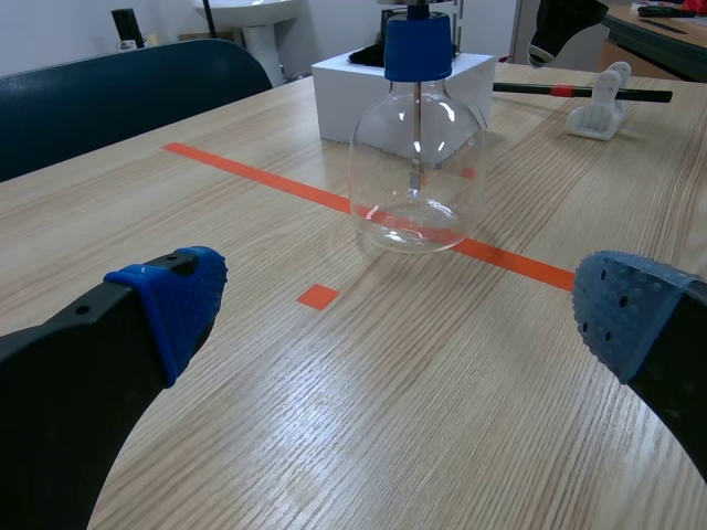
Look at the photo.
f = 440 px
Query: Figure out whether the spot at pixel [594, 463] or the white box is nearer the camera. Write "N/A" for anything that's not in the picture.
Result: The spot at pixel [594, 463]
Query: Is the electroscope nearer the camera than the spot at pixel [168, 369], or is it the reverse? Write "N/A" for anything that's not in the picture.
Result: The spot at pixel [168, 369]
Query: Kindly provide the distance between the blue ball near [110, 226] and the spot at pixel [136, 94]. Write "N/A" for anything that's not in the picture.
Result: N/A
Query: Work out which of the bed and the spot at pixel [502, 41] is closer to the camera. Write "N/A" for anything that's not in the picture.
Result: N/A
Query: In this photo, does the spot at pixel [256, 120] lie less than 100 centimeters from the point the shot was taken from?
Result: Yes
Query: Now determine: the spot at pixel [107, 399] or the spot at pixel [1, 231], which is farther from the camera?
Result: The spot at pixel [1, 231]
